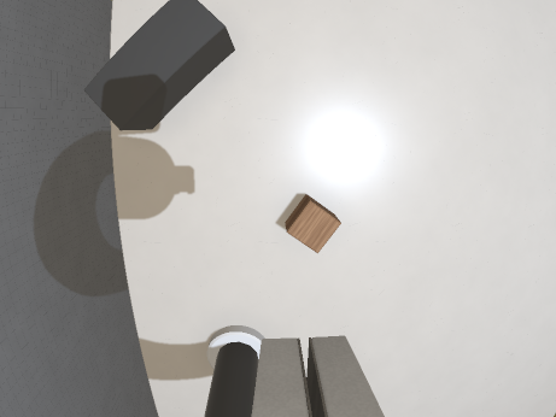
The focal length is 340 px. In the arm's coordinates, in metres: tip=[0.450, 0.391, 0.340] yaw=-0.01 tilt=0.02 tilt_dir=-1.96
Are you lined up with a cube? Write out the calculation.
Cube: at (311, 223)
Going straight down, the gripper lands at: (276, 184)
Error right in the picture ≈ 0.037 m
Error up in the picture ≈ -0.037 m
Picture right, in the arm's axes = (cos(yaw), sin(yaw)) = (cos(-0.01), sin(-0.01)) = (1.000, -0.010)
Picture up, in the arm's axes = (-sin(yaw), cos(yaw)) = (0.010, 1.000)
Move = error right · picture right + error up · picture up = 0.037 · (1.000, -0.010) + (-0.037) · (0.010, 1.000) = (0.037, -0.037) m
Goal = tip + move = (0.450, 0.391) + (0.037, -0.037) = (0.487, 0.354) m
Length of the move = √(0.037² + (-0.037)²) = 0.052 m
Lined up (within 0.02 m)? 0.052 ≥ 0.02, so no
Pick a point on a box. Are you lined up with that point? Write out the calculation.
Box: at (161, 64)
Going straight down, the gripper lands at: (276, 184)
Error right in the picture ≈ -0.106 m
Error up in the picture ≈ 0.133 m
Picture right, in the arm's axes = (cos(yaw), sin(yaw)) = (cos(-0.01), sin(-0.01)) = (1.000, -0.010)
Picture up, in the arm's axes = (-sin(yaw), cos(yaw)) = (0.010, 1.000)
Move = error right · picture right + error up · picture up = -0.106 · (1.000, -0.010) + 0.133 · (0.010, 1.000) = (-0.105, 0.134) m
Goal = tip + move = (0.450, 0.391) + (-0.105, 0.134) = (0.345, 0.525) m
Length of the move = √((-0.105)² + 0.134²) = 0.170 m
Lined up (within 0.02 m)? 0.170 ≥ 0.02, so no
